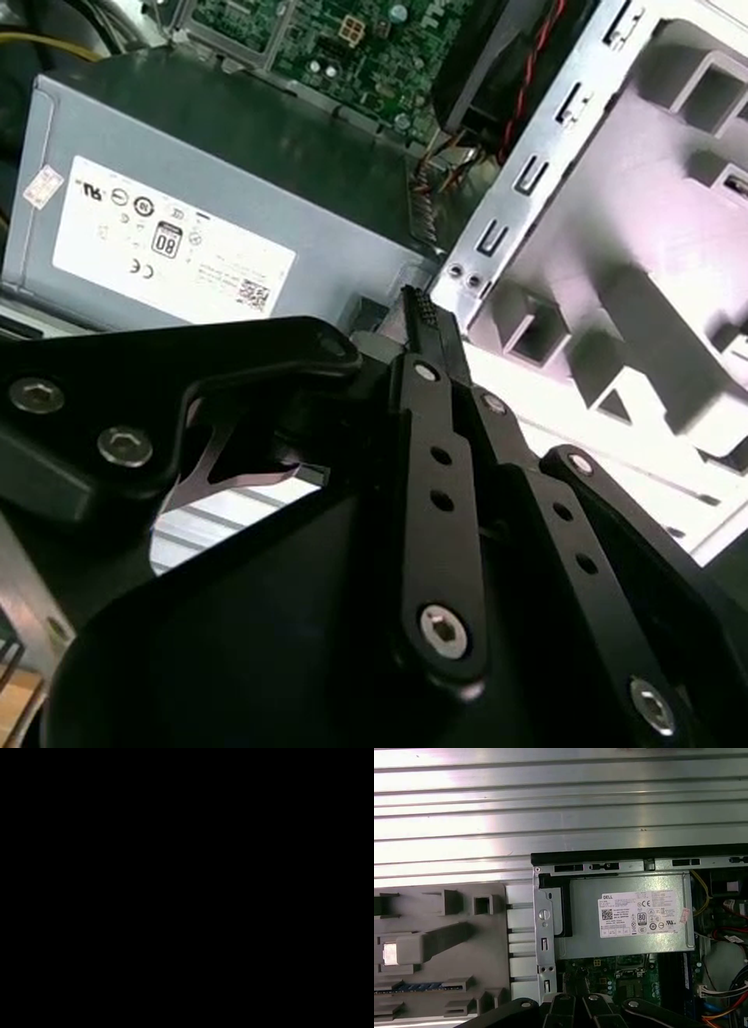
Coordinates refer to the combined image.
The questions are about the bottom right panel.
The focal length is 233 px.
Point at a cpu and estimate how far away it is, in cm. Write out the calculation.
Position in the image: (391, 953)
Edge pixels: (388, 942), (390, 965)
Apparent size = sqrt((390 - 388)^2 + (965 - 942)^2) = 23 px
True size ≈ 3.5 cm
Depth = focal length * true size / apparent size = 233 * 3.5 / 23 = 35.5 cm
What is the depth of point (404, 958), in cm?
23.2
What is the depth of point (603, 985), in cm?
35.9
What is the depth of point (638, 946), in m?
0.23
